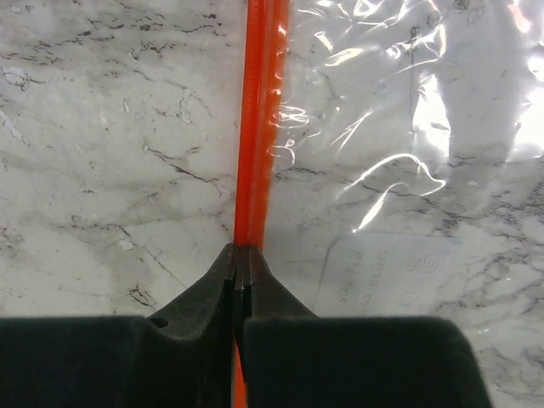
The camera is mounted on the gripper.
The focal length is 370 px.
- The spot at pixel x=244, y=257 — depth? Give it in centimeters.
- 13cm.
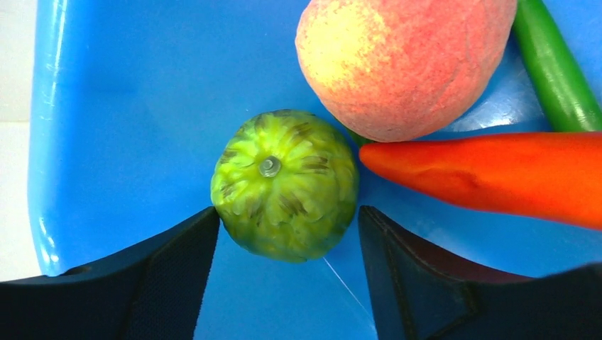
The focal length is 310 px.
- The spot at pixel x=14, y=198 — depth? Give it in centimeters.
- 33cm.
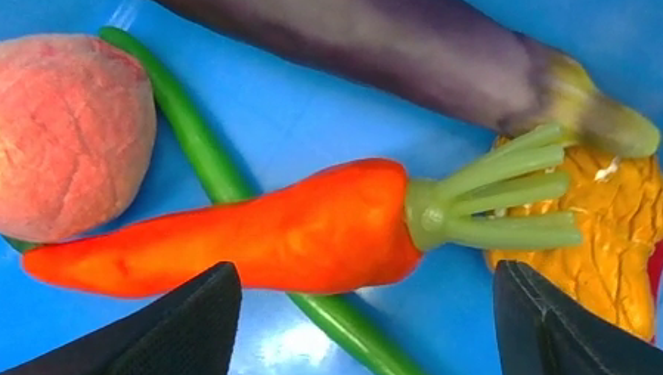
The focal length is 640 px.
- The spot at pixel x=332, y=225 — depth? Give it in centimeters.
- 19cm.
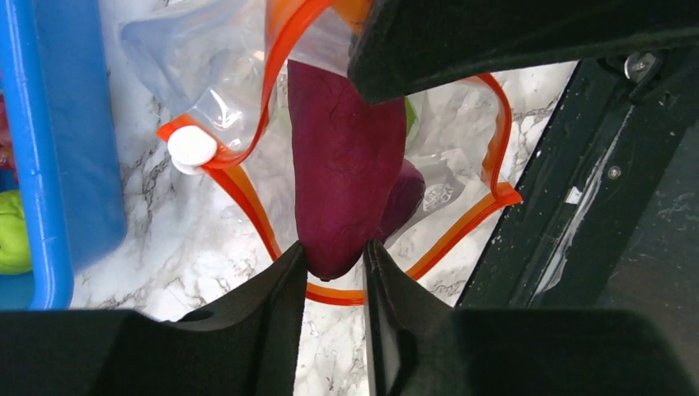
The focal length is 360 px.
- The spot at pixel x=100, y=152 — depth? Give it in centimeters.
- 28cm.
